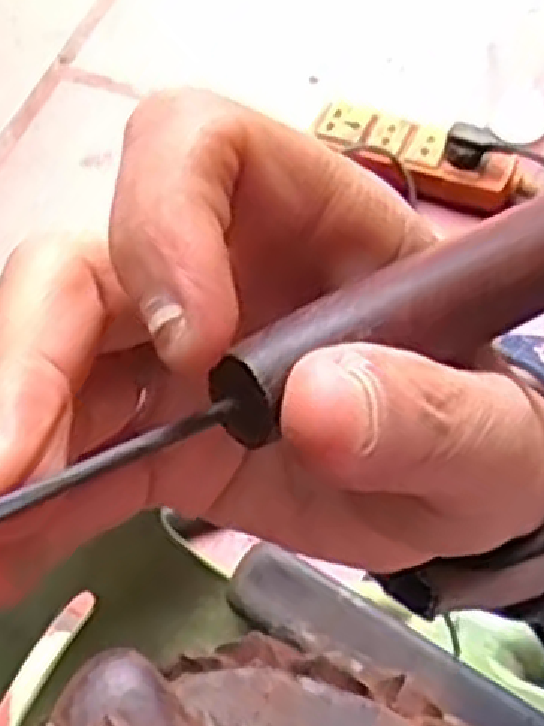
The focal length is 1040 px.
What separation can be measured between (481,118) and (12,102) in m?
0.449

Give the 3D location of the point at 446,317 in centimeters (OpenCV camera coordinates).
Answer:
(2.8, -0.7, 16.6)

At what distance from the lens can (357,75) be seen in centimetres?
106.3

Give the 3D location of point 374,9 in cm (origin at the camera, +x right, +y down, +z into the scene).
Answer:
(9.7, -33.2, 100.1)

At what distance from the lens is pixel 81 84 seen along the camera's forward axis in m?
1.038

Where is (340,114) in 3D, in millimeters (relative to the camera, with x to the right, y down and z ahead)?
(60, -218, 929)

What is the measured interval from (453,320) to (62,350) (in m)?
0.062

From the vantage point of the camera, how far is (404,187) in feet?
3.043

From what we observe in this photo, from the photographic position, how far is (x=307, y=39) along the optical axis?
41.21 inches

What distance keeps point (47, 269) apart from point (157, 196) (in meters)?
0.024

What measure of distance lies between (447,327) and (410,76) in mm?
915

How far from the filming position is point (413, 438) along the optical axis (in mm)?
142

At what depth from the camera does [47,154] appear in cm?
101.5

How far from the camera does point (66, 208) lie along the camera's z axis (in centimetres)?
99.2

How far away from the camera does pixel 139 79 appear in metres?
1.125

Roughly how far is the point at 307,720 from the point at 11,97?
75.4cm

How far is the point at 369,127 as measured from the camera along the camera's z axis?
0.917 meters
